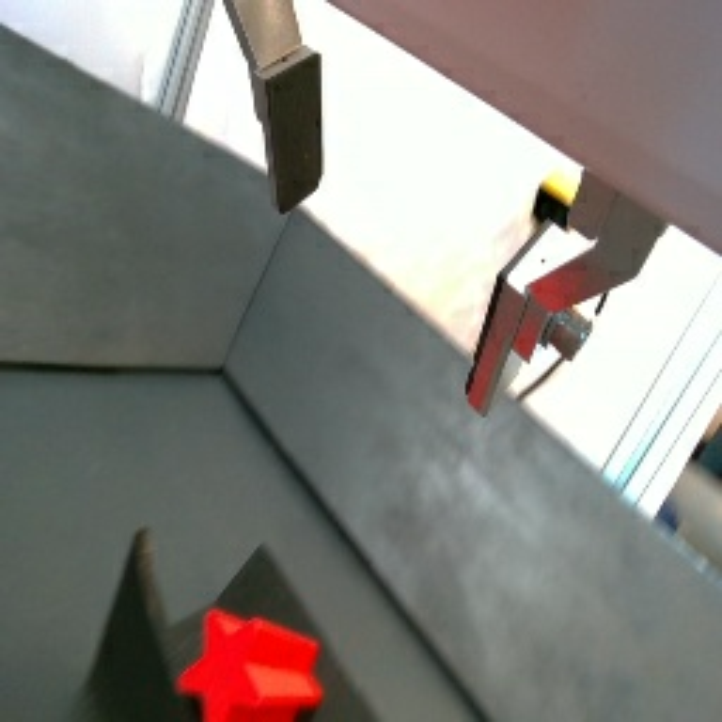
[INFO] the spot at <376, 576> distance from lens: 39.2cm
[INFO] sensor-to-spot at <342, 227> distance: 66.0cm
[INFO] the spot at <153, 607> camera depth: 19.2cm
[INFO] the spot at <604, 430> minus the spot at <376, 698> depth: 19.3cm
[INFO] estimated depth of the spot at <675, 452>: 45.4cm
[INFO] the spot at <579, 404> z-depth: 51.2cm
